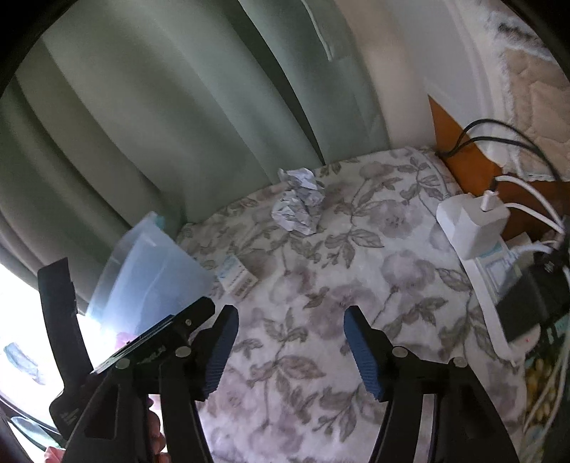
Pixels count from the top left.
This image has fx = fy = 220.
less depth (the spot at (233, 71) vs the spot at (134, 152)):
The spot at (233, 71)
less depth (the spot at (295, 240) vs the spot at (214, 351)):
The spot at (214, 351)
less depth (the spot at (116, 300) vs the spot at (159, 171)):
The spot at (116, 300)
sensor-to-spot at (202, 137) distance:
33.5 cm
